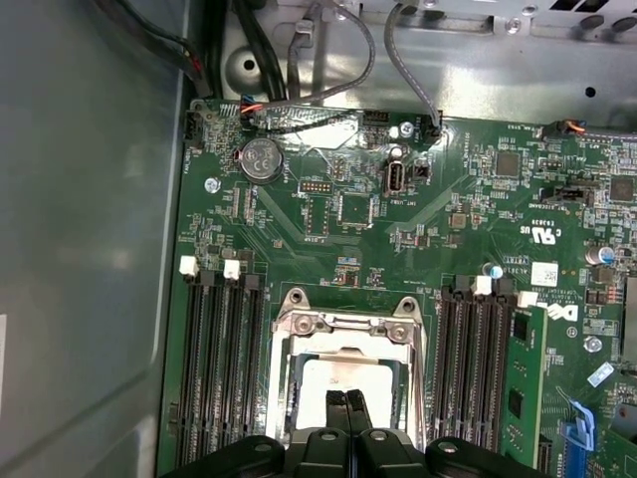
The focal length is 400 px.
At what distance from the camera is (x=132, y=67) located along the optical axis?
0.148m

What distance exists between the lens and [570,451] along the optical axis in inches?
7.41

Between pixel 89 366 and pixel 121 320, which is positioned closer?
pixel 89 366

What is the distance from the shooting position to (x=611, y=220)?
7.65 inches

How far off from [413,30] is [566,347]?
0.182 metres

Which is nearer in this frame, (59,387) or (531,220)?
(59,387)

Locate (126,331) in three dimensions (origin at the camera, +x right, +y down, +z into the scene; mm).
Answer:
(-78, 36, 161)

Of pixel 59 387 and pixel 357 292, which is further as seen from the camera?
pixel 357 292

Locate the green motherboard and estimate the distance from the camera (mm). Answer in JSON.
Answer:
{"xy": [448, 189], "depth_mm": 196}

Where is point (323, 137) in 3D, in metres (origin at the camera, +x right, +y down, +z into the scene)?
(0.003, -0.053, 0.197)

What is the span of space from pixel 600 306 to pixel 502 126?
10.2cm

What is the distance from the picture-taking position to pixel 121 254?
15.2cm

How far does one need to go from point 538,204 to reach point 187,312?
18.2 cm

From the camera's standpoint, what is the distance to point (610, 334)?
0.193 m

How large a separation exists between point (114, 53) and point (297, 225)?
10.3 centimetres

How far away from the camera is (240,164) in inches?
7.56

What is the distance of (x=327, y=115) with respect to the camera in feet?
0.647

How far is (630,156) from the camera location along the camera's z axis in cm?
19.5

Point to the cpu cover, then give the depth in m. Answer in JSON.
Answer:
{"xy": [344, 327], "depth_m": 0.190}
